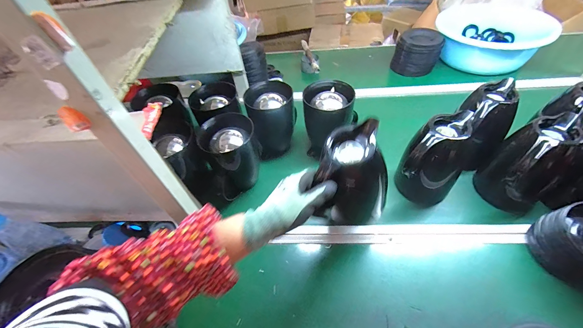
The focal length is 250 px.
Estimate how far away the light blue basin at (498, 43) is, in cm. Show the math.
Edges: (435, 27), (562, 27)
Actual span ≈ 49.4 cm
Apparent span = 562 − 435 = 127 px
Distance = focal length × actual span / apparent span = 250 × 49.4 / 127 = 97.2 cm
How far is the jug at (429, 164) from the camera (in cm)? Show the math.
Edges: (465, 110), (418, 205)
Actual span ≈ 24.0 cm
Apparent span = √((465 − 418)² + (205 − 110)²) = 106 px
Distance = focal length × actual span / apparent span = 250 × 24.0 / 106 = 56.6 cm
